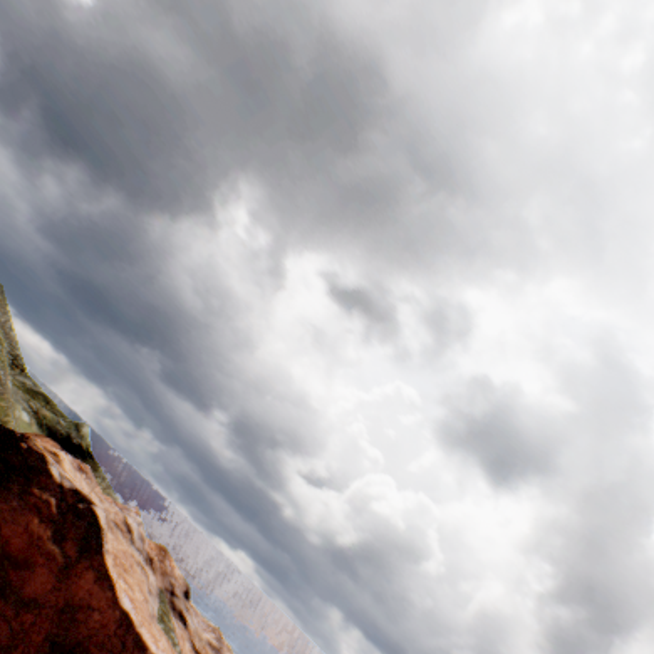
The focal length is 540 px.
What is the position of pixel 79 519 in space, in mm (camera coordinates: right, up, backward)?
(-16277, -13247, -38670)

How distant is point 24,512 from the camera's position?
38.1 metres

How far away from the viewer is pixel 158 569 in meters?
52.2

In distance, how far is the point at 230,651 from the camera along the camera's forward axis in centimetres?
5578

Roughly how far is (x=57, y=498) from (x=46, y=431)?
2148 cm

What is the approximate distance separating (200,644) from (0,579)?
23.7 metres

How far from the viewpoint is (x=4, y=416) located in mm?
43383

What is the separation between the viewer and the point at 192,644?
51019mm

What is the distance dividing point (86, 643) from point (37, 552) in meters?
6.52

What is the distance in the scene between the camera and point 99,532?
38390 millimetres

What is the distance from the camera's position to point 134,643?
35765 mm

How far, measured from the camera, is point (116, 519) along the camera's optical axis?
47.9m

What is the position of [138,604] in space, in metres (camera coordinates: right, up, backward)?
(-12.70, -19.55, -38.84)

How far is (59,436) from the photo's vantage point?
60677 millimetres

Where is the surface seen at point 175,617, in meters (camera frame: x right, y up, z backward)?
(-13.55, -27.30, -51.21)
